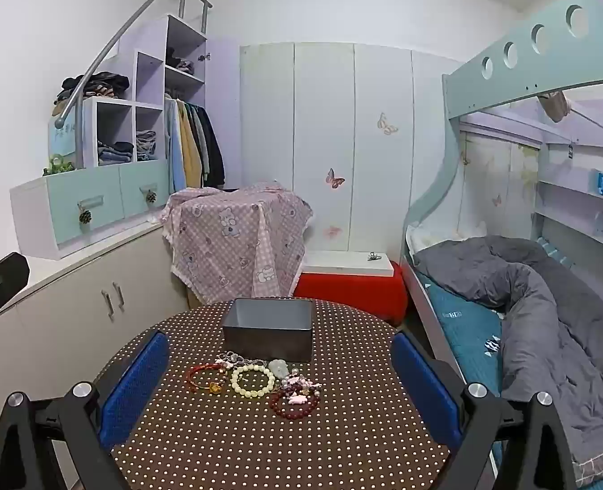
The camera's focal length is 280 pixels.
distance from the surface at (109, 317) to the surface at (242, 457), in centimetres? 83.4 cm
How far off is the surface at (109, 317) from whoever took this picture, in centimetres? 79.9 cm
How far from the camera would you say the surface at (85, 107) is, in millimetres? 729 mm
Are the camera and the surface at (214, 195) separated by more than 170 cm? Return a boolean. false
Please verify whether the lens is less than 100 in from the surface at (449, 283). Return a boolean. true
